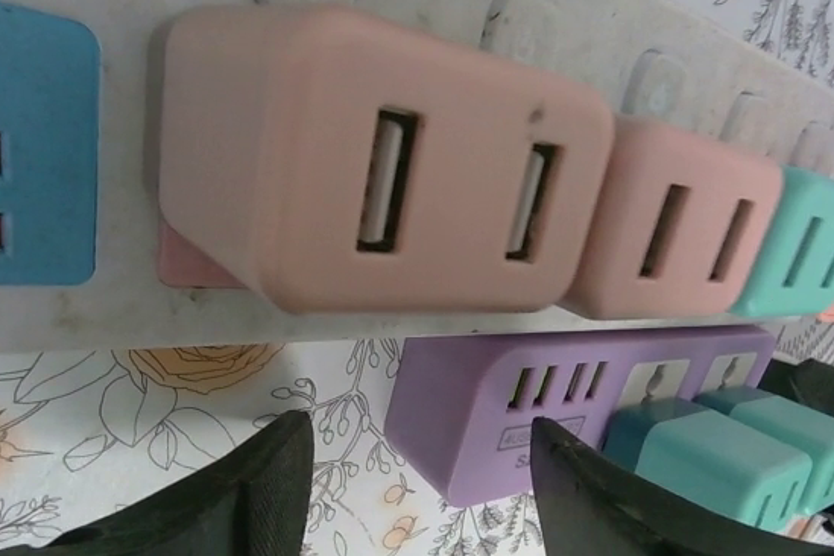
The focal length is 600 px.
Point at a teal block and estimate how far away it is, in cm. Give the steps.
Position in the image: (824, 216)
Endpoints: (784, 315), (832, 181)
Size in the image = √((832 - 784)² + (315 - 181)²) = 142 px
Physical size ≈ 2.4 cm
Depth = focal length · physical size / size in the image = 600 · 2.4 / 142 = 10.1 cm
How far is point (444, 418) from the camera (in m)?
0.152
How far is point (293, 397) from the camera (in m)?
0.152
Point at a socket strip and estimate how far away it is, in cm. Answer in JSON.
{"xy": [622, 38], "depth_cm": 11.9}
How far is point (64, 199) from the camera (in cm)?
7.7
